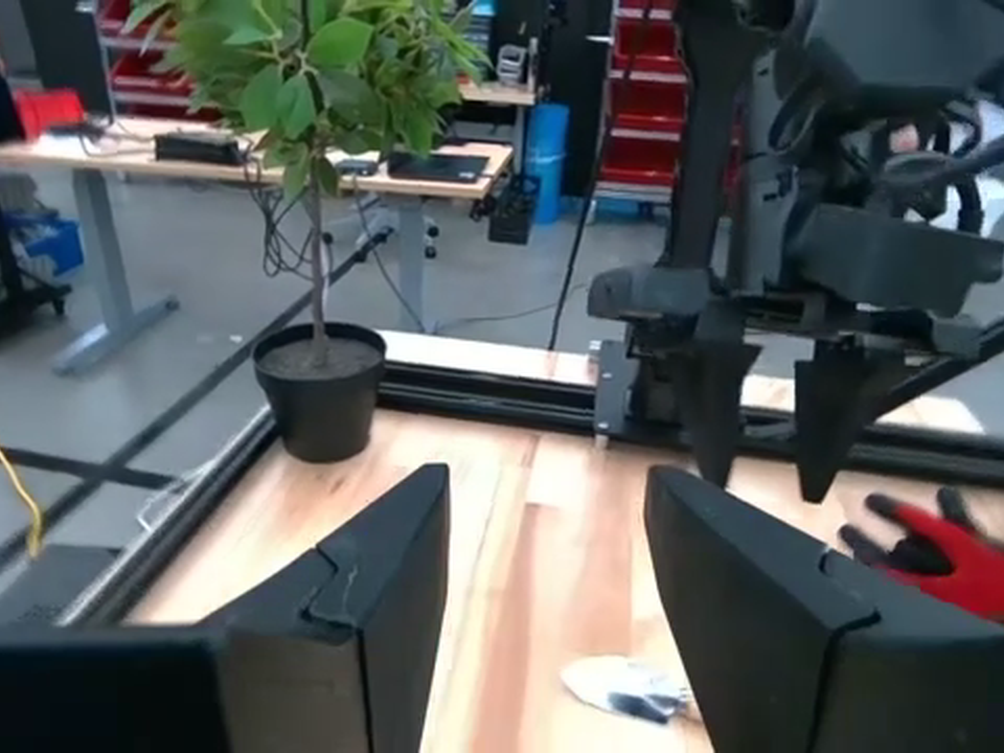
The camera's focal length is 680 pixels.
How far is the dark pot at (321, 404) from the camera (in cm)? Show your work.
Physical size ≈ 9.8 cm
Edges: (264, 392), (377, 392)
Apparent size = 377 - 264 = 113 px
Depth = focal length × physical size / apparent size = 680 × 9.8 / 113 = 59.0 cm
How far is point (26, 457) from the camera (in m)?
1.985
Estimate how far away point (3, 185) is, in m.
2.548
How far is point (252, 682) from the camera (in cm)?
4.0
